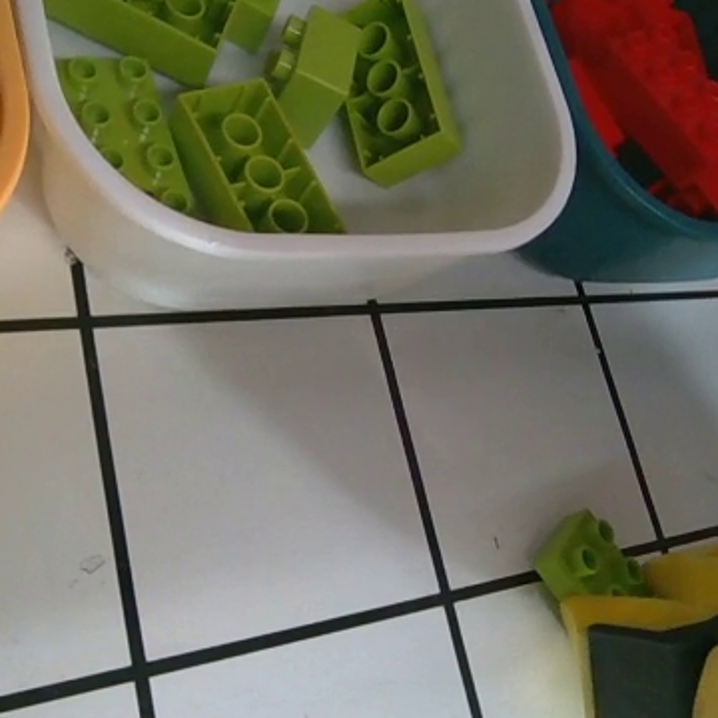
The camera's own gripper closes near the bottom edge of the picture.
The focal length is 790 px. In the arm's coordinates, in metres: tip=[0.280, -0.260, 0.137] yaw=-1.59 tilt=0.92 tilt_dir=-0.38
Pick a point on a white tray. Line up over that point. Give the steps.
White tray: pixel (320, 254)
Where the gripper would land: (93, 694)
Gap right in the image ≈ 0.032 m
Gap up in the image ≈ 0.102 m
Image right, in the arm's axes = (cos(yaw), sin(yaw)) = (cos(-1.59), sin(-1.59)) = (-0.019, -1.000)
Image up, in the arm's axes = (-sin(yaw), cos(yaw)) = (1.000, -0.019)
Move = gap right · image right + gap up · image up = 0.032 · (-0.019, -1.000) + 0.102 · (1.000, -0.019) = (0.101, -0.034) m
New position = tip + move = (0.280, -0.260) + (0.101, -0.034) = (0.381, -0.294) m
Distance to move = √(0.101² + (-0.034)²) = 0.107 m
Already lined up (within 0.02 m)? 0.107 ≥ 0.02, so no
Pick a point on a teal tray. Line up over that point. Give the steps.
Teal tray: pixel (699, 244)
Where the gripper would land: (93, 694)
Gap right in the image ≈ 0.178 m
Gap up in the image ≈ 0.144 m
Image right, in the arm's axes = (cos(yaw), sin(yaw)) = (cos(-1.59), sin(-1.59)) = (-0.019, -1.000)
Image up, in the arm's axes = (-sin(yaw), cos(yaw)) = (1.000, -0.019)
Move = gap right · image right + gap up · image up = 0.178 · (-0.019, -1.000) + 0.144 · (1.000, -0.019) = (0.141, -0.181) m
New position = tip + move = (0.280, -0.260) + (0.141, -0.181) = (0.421, -0.441) m
Distance to move = √(0.141² + (-0.181)²) = 0.229 m
Already lined up (within 0.02 m)? 0.229 ≥ 0.02, so no
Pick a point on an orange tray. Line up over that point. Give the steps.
Orange tray: pixel (2, 136)
Where the gripper would land: (93, 694)
Gap right in the image ≈ -0.043 m
Gap up in the image ≈ 0.111 m
Image right, in the arm's axes = (cos(yaw), sin(yaw)) = (cos(-1.59), sin(-1.59)) = (-0.019, -1.000)
Image up, in the arm's axes = (-sin(yaw), cos(yaw)) = (1.000, -0.019)
Move = gap right · image right + gap up · image up = -0.043 · (-0.019, -1.000) + 0.111 · (1.000, -0.019) = (0.112, 0.041) m
New position = tip + move = (0.280, -0.260) + (0.112, 0.041) = (0.392, -0.219) m
Distance to move = √(0.112² + 0.041²) = 0.119 m
Already lined up (within 0.02 m)? 0.119 ≥ 0.02, so no
